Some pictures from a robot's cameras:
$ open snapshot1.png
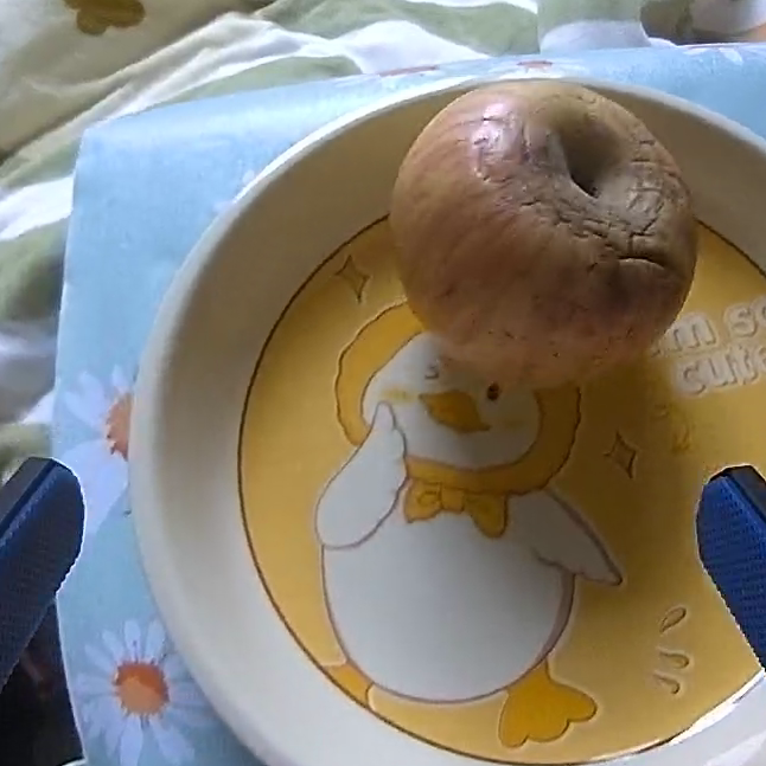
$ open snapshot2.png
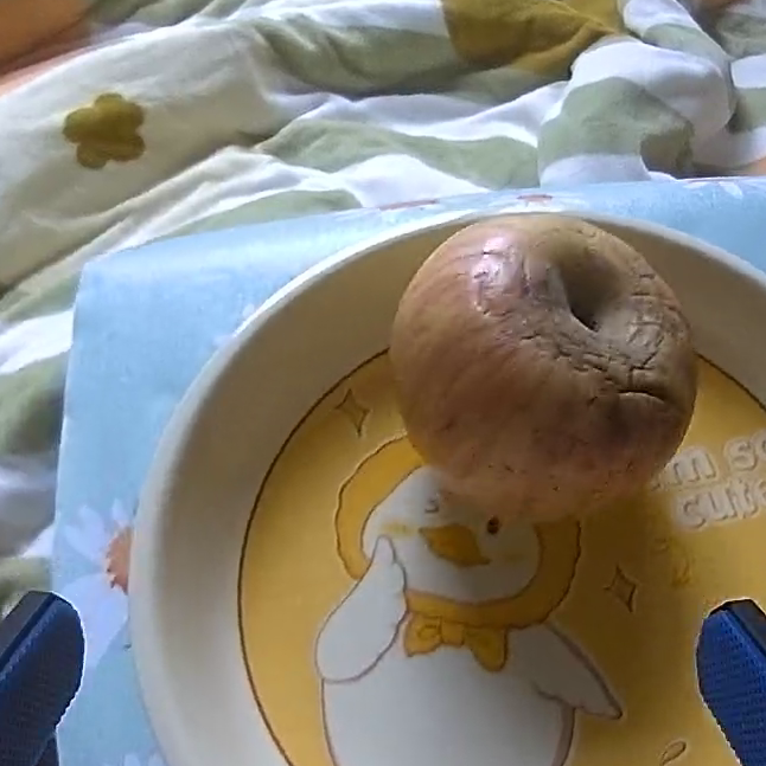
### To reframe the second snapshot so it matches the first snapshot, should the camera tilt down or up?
Down

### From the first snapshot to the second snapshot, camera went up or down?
Up

